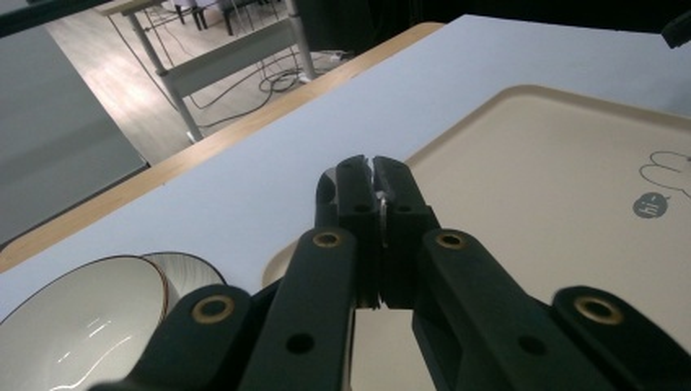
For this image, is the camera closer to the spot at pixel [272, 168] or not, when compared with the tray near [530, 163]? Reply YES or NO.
NO
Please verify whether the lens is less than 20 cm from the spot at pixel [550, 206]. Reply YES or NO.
NO
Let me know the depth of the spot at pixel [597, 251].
24.8 cm
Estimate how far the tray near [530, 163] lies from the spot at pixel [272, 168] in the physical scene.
26.8 cm
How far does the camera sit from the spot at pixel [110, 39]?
421.4 cm
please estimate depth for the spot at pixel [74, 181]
154.6 cm
